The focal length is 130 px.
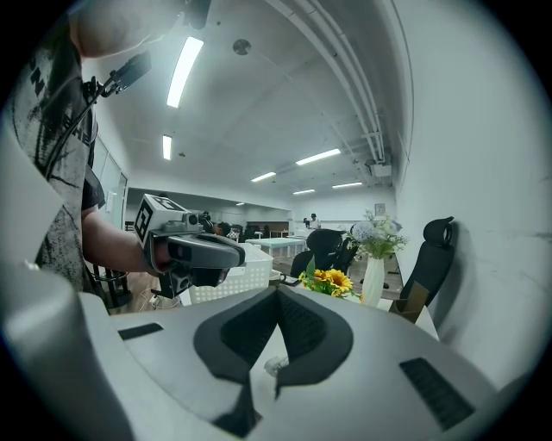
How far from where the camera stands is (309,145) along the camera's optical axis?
3.779 meters

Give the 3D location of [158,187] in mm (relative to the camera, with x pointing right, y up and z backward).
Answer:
(-4193, 1204, -3571)

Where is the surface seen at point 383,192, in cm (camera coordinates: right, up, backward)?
(467.2, 128.4, -478.3)

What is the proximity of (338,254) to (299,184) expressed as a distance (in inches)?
246.85

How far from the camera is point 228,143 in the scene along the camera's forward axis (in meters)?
3.728

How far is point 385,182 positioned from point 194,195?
7850 mm

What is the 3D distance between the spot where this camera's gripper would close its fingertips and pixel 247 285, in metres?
0.294

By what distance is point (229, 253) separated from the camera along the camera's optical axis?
149mm

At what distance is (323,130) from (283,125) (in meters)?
1.071

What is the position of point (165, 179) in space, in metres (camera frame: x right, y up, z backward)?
(-4.032, 1.508, -3.717)

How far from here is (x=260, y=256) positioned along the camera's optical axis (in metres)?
0.490

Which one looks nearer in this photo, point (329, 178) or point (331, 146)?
point (331, 146)

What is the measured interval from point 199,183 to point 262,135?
3.042m

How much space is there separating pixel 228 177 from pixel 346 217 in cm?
558.6

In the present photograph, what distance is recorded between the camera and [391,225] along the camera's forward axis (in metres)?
0.318

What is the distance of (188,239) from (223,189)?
5634 millimetres

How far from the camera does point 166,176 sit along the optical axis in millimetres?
3721

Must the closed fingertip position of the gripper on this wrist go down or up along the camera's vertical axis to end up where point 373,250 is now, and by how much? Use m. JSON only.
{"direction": "down", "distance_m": 0.038}

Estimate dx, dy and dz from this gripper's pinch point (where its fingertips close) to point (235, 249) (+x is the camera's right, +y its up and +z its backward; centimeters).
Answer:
(-4.6, 1.8, -5.0)

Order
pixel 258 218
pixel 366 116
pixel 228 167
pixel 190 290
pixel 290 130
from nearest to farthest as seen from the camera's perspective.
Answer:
pixel 190 290 → pixel 366 116 → pixel 290 130 → pixel 228 167 → pixel 258 218

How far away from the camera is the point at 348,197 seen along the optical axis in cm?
566.6

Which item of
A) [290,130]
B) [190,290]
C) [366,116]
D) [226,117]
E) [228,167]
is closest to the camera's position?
[190,290]

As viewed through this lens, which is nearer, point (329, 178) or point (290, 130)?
point (290, 130)

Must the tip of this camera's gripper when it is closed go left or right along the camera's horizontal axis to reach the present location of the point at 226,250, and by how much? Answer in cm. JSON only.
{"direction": "left", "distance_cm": 5.4}

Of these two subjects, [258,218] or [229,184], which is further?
[258,218]

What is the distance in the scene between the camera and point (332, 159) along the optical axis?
4170 mm

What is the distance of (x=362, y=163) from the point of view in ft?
11.977
